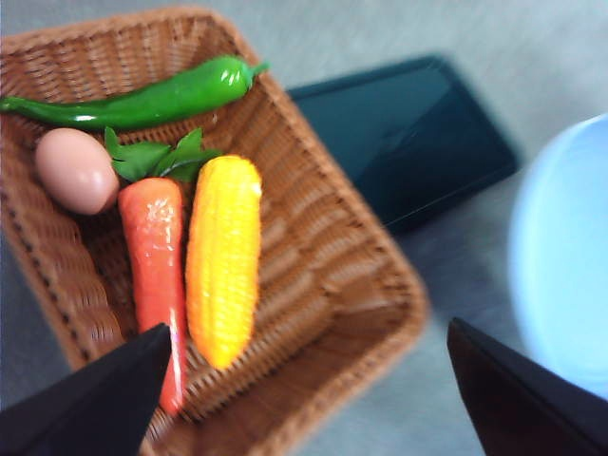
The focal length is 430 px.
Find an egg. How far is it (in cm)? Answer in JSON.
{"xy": [75, 169], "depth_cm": 26.4}
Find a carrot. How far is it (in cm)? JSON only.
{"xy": [154, 270], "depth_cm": 26.1}
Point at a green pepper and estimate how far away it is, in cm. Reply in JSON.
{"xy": [156, 98], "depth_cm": 30.9}
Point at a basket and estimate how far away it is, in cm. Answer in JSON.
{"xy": [314, 256], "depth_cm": 32.5}
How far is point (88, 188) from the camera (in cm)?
26.7
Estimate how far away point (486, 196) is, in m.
0.427
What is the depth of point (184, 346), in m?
0.262
